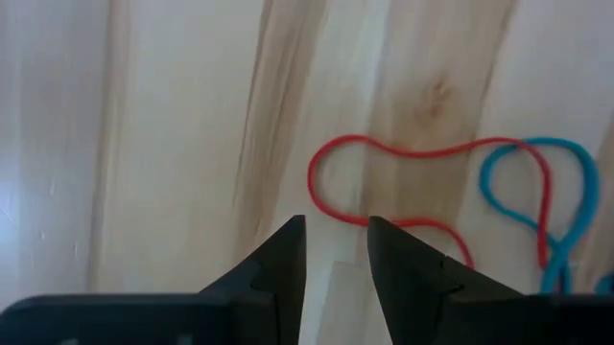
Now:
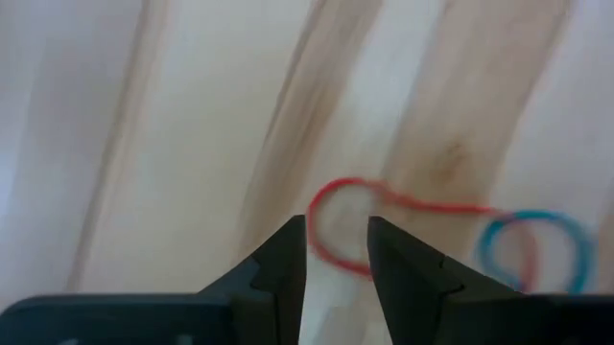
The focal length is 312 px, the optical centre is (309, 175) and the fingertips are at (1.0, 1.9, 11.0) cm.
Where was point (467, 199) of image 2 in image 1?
[460, 138]
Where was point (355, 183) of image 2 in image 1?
[347, 141]
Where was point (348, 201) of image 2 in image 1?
[342, 158]
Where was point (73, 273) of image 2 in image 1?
[89, 271]
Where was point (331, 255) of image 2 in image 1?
[332, 211]
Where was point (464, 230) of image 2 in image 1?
[461, 167]
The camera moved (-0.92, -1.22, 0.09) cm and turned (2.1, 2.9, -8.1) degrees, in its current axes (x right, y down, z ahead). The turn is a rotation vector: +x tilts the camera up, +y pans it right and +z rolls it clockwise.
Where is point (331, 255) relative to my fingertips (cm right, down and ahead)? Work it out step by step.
Same point in image 1: (332, 211)
Lens distortion: small
Without the rotation = (332, 211) rotated by (-2.1, -2.9, 8.1) degrees = (310, 224)
Disparity in y = 224 - 255 = -31 px
Pixels from centre = 224 - 175 = 49 px
Depth = (focal length * move down - pixels from centre * move ahead) / disparity = (312 * (-1.22) - 49 * 0.09) / (-31) = (-380.64 - 4.41) / (-31) = -385.05 / (-31) = 12.4 cm
Right of the camera = (x - centre x) * depth / focal length = (331 - 309) * 12.4 / 312 = 0.9 cm
Down from the camera = (y - centre y) * depth / focal length = (255 - 175) * 12.4 / 312 = 3.2 cm
Offset = (right, down, depth) - fingertips = (0.9, 3.2, 12.4) - (1.0, 1.9, 11.0) = (-0.1, 1.3, 1.4) cm
Is that point where the fingertips would close? maybe
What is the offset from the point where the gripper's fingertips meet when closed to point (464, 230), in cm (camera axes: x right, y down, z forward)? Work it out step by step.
Same point in image 1: (461, 167)
Lens distortion: small
Without the rotation = (461, 167) rotated by (-2.1, -2.9, 8.1) degrees = (441, 198)
Disparity in y = 198 - 230 = -32 px
Pixels from centre = 198 - 175 = 23 px
Depth = (focal length * move down - pixels from centre * move ahead) / disparity = (312 * (-1.22) - 23 * 0.09) / (-32) = (-380.64 - 2.07) / (-32) = -382.71 / (-32) = 12.0 cm
Right of the camera = (x - centre x) * depth / focal length = (464 - 309) * 12.0 / 312 = 6.0 cm
Down from the camera = (y - centre y) * depth / focal length = (230 - 175) * 12.0 / 312 = 2.1 cm
Offset = (right, down, depth) - fingertips = (6.0, 2.1, 12.0) - (1.0, 1.9, 11.0) = (5.0, 0.2, 1.0) cm
Is that point where the fingertips would close? no
